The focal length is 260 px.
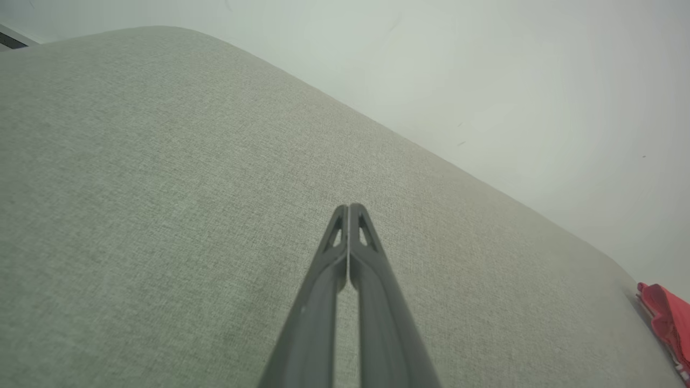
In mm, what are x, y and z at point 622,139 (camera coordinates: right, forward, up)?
(629, 556, 152)

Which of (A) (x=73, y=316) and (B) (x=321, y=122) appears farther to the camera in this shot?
(B) (x=321, y=122)

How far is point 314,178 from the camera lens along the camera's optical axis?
0.24 meters

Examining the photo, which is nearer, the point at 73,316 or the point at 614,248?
the point at 73,316

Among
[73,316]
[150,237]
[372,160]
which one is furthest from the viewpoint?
[372,160]

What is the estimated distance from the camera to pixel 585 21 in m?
0.44

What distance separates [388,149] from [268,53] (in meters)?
0.38

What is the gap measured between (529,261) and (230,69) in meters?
0.44

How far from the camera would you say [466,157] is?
2.080 ft

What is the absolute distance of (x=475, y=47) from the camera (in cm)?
49.3

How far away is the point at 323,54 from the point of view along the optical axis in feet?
1.74

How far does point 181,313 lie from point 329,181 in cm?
15.3

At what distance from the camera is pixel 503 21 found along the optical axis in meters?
0.46

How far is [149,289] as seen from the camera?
0.14 meters

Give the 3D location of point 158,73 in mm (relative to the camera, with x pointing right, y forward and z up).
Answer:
(-191, 255, 135)

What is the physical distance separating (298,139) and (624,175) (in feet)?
2.67

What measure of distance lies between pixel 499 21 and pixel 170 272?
0.63 m

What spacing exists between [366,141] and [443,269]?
187 mm

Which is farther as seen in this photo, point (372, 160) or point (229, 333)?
point (372, 160)

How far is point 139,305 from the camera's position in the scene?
12.9cm

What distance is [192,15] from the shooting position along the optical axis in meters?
0.51

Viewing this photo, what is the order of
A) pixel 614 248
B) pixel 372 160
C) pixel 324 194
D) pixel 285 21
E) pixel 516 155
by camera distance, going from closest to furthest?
1. pixel 324 194
2. pixel 372 160
3. pixel 285 21
4. pixel 516 155
5. pixel 614 248

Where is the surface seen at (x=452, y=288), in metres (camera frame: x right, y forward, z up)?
(0.093, 0.224, -0.072)
